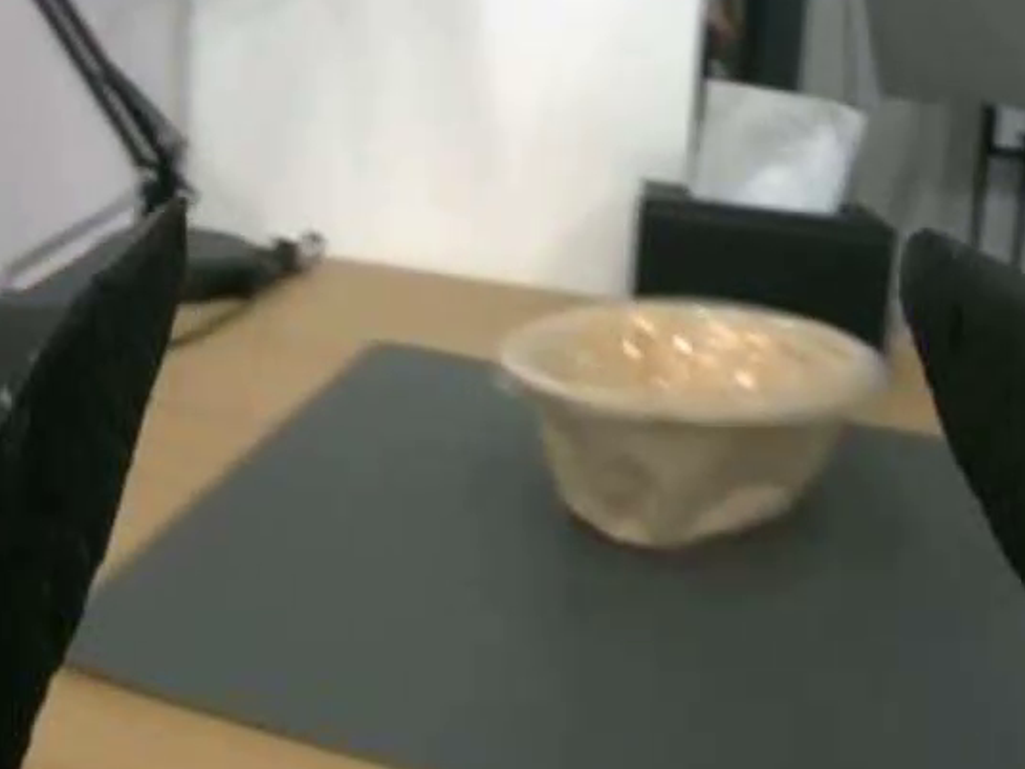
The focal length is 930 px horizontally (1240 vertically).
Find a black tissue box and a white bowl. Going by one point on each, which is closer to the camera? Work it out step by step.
Black tissue box: pixel (811, 264), depth ≈ 71.3 cm
White bowl: pixel (691, 414), depth ≈ 40.7 cm
Compare the depths: 40.7 < 71.3
Answer: white bowl
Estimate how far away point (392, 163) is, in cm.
94.5
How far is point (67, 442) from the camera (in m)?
0.097
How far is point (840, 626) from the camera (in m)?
0.414
